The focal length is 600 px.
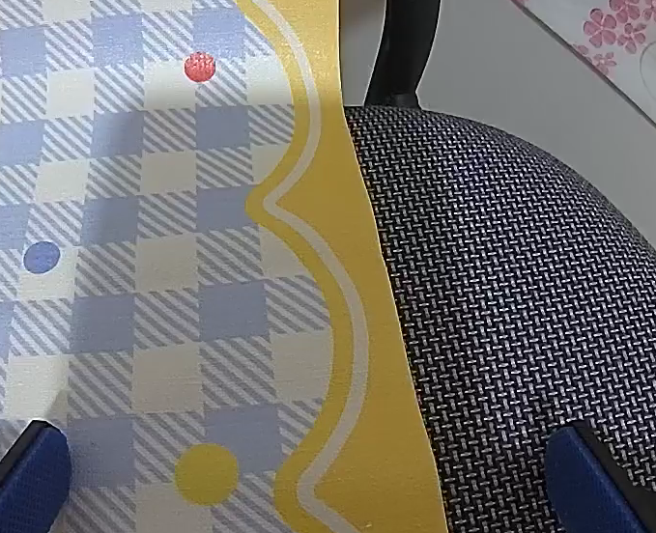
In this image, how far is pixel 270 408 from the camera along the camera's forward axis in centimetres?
11.9

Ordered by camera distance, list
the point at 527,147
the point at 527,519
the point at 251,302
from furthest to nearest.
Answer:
the point at 527,147 > the point at 251,302 > the point at 527,519

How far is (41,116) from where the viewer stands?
0.163 meters

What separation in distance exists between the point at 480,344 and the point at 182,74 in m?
0.116

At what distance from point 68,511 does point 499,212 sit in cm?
12.7

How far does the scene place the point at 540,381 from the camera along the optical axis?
12.6cm

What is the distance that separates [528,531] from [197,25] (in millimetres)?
160

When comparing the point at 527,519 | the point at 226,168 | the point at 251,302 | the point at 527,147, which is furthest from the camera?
the point at 527,147

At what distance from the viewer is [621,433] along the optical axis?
118 millimetres

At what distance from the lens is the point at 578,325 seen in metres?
0.135

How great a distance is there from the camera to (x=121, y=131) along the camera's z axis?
0.164 m

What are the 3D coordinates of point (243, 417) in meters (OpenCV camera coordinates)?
(-0.017, 0.031, 0.117)

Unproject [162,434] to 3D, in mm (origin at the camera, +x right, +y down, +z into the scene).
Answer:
(-33, 34, 114)

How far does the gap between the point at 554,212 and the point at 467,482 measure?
81 millimetres

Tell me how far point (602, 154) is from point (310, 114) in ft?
0.565

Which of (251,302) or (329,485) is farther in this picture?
(251,302)

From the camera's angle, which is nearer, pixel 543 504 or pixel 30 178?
pixel 543 504

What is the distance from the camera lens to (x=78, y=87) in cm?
16.6

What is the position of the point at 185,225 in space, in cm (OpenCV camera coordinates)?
(-3.6, -1.0, 14.7)

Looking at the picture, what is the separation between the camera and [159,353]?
0.409ft

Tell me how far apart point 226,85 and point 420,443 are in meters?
0.118

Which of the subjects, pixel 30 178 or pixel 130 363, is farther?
pixel 30 178

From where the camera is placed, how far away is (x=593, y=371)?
0.419ft
